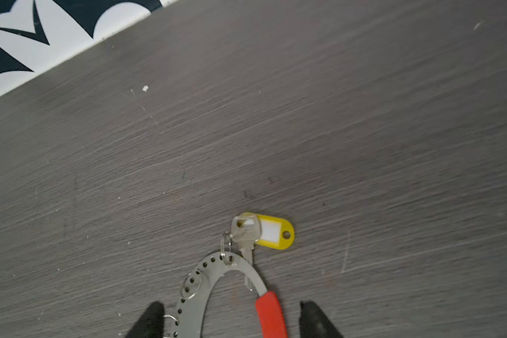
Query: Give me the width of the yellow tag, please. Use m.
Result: Approximately 0.026 meters.
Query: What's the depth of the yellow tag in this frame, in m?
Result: Approximately 0.195 meters.
